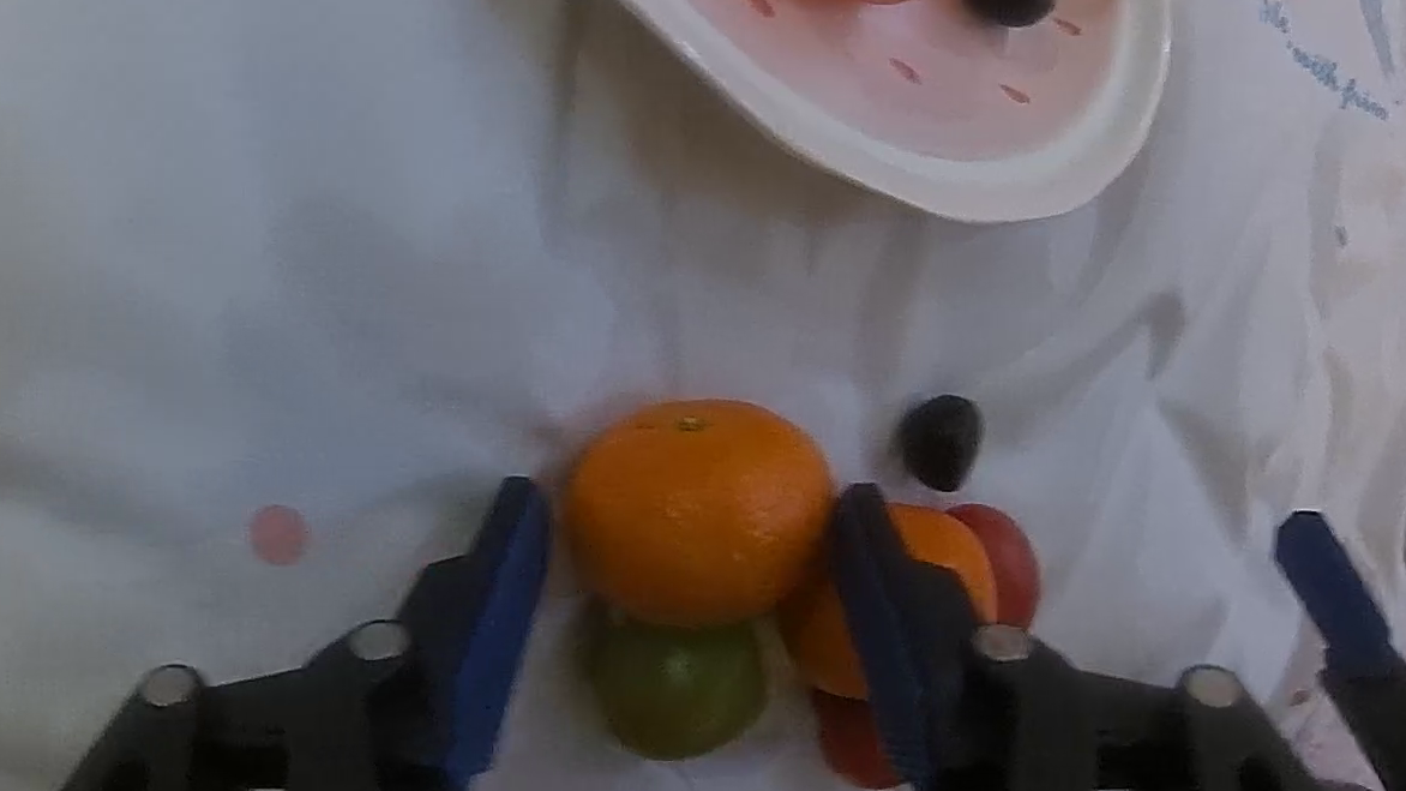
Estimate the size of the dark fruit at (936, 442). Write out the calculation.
True size ≈ 2.1 cm
Edges: (922, 485), (952, 395)
Size in the image = √((952 − 922)² + (485 − 395)²) = 95 px
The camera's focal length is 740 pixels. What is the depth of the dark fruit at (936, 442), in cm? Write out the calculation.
Distance = focal length × true size ÷ size in the image = 740 × 2.1 ÷ 95 = 16.4 cm
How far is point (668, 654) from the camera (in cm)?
11.3
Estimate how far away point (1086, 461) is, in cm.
18.3
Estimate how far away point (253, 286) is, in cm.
9.6
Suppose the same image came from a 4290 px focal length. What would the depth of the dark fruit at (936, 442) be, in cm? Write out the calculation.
Distance = focal length × true size ÷ size in the image = 4290 × 2.1 ÷ 95 = 94.8 cm
